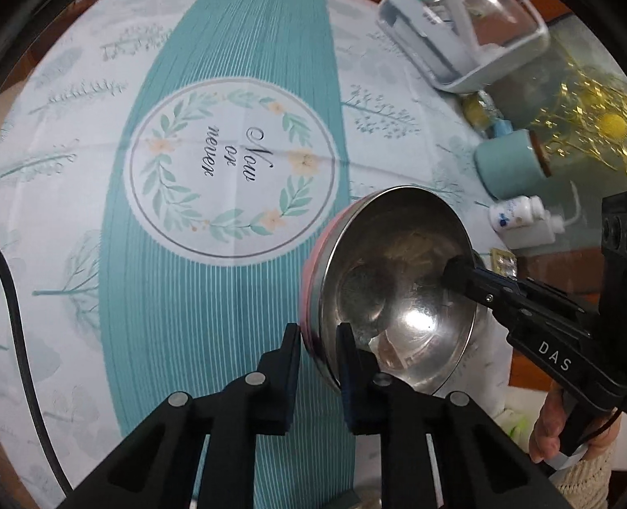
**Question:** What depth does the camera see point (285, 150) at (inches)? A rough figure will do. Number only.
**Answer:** 9

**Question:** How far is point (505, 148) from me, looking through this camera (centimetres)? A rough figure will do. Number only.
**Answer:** 28

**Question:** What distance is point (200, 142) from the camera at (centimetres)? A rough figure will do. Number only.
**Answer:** 19

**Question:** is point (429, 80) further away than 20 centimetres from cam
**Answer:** Yes

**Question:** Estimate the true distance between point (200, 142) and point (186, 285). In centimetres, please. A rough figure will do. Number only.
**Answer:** 12

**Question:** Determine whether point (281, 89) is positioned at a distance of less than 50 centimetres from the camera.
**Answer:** Yes

